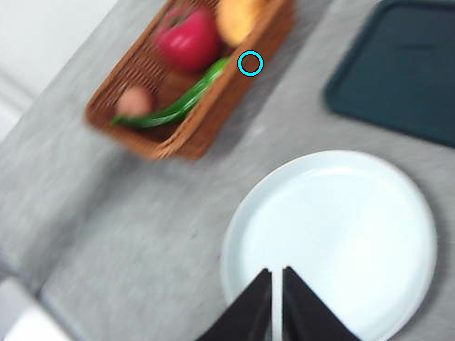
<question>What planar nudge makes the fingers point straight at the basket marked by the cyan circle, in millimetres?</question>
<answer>Left by 28 mm, up by 26 mm.</answer>
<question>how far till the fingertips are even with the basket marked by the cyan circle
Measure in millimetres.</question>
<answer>Around 394 mm.</answer>
